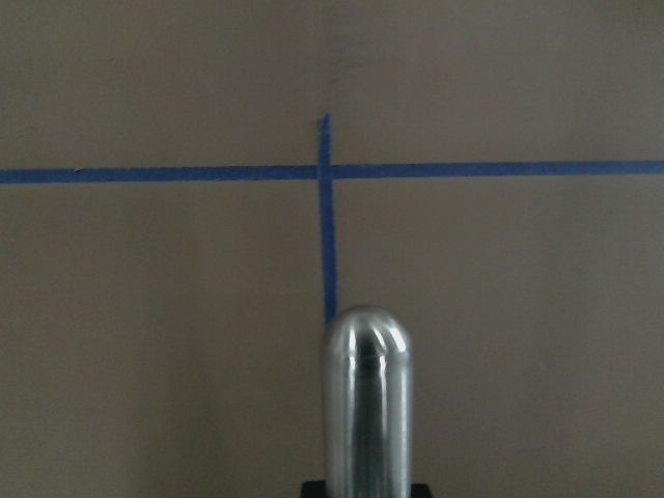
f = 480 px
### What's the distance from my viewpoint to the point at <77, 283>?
12.5 in

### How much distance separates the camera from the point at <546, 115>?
13.2 in

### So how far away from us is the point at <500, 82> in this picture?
13.3 in

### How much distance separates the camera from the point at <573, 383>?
12.8 in

